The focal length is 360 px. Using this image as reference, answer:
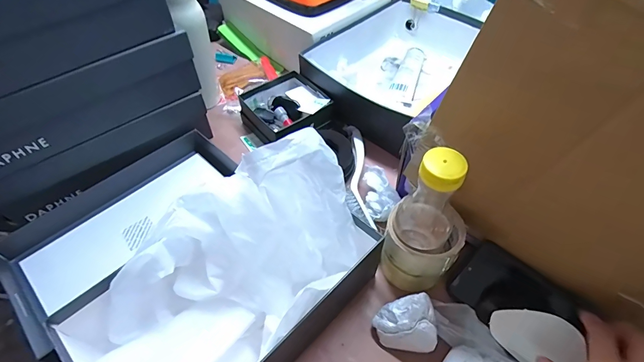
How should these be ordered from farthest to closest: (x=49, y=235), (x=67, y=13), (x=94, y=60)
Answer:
(x=49, y=235)
(x=94, y=60)
(x=67, y=13)

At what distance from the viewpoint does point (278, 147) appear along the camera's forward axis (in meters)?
0.312

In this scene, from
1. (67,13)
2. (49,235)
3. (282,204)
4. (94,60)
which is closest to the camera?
(282,204)

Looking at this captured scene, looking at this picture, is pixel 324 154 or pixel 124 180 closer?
pixel 324 154

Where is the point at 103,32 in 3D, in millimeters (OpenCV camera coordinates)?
(-252, -171, 409)

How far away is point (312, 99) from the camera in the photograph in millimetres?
606

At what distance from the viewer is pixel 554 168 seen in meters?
0.311

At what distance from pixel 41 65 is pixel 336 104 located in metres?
0.388

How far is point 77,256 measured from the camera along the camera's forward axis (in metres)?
0.529

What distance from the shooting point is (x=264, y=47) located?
30.10 inches

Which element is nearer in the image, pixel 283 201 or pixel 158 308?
pixel 283 201

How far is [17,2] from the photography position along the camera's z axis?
0.333 m

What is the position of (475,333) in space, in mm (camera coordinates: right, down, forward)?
(174, 173, 404)

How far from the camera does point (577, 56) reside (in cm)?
24.2

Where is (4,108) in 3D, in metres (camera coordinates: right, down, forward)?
(-0.347, -0.079, 0.389)

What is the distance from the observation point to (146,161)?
53.5cm

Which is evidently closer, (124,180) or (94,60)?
(94,60)

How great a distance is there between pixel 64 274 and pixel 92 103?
268 mm

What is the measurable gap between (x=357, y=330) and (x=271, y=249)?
151mm

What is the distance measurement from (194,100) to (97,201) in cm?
20.0

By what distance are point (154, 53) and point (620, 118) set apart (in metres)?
0.499

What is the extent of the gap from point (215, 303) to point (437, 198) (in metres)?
0.270

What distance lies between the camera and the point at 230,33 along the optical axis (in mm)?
805
